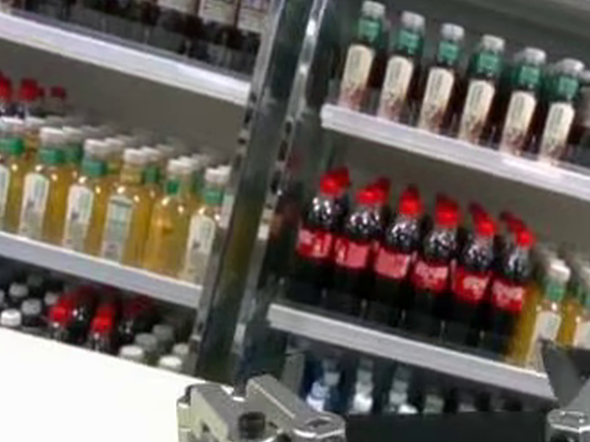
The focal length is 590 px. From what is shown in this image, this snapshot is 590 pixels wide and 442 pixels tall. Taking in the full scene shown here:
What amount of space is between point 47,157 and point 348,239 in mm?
540

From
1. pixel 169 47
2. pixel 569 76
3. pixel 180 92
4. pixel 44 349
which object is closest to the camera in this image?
pixel 44 349

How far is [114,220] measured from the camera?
1.102 meters

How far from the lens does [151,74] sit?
42.62 inches

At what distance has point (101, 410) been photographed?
1.557 feet

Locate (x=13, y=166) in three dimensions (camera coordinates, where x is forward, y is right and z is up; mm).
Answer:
(1131, -475, 94)

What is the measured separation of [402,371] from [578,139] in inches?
23.10

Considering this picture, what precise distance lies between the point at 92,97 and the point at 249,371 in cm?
72.9

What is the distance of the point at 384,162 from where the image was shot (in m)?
1.273

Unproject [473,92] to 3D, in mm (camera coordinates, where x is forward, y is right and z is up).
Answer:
(990, 311, 225)

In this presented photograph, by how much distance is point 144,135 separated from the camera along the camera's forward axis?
1.345 meters

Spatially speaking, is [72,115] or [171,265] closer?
[171,265]

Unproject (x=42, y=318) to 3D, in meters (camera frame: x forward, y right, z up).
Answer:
(1.180, -0.450, -0.179)

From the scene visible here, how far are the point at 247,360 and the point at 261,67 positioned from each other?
474mm

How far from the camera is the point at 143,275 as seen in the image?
3.513ft

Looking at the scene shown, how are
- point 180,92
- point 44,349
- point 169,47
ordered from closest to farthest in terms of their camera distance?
point 44,349 < point 169,47 < point 180,92

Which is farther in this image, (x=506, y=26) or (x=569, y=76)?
(x=506, y=26)

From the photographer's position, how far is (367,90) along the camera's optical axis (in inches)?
40.96

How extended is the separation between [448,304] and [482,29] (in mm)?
602

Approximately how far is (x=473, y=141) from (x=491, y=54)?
0.154 m

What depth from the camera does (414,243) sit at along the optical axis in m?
1.022

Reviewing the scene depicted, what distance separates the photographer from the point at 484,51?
0.993 meters
